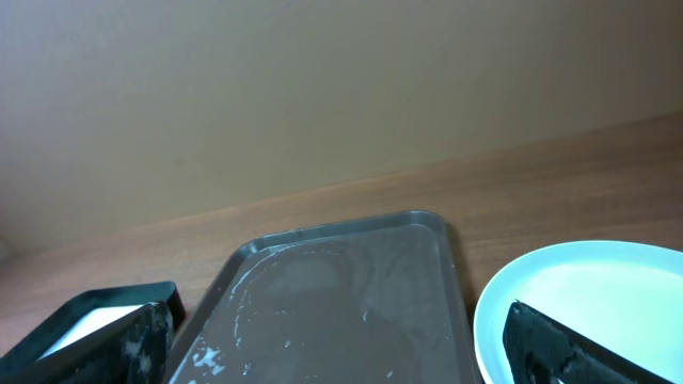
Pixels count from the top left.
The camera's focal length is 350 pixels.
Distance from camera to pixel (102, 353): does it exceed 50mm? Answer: Yes
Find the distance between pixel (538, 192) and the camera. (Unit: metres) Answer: 0.435m
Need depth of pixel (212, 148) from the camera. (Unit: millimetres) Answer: 657mm
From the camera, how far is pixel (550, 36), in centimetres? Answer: 48.8cm
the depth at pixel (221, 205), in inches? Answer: 28.2in
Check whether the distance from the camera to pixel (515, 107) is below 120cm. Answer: Yes
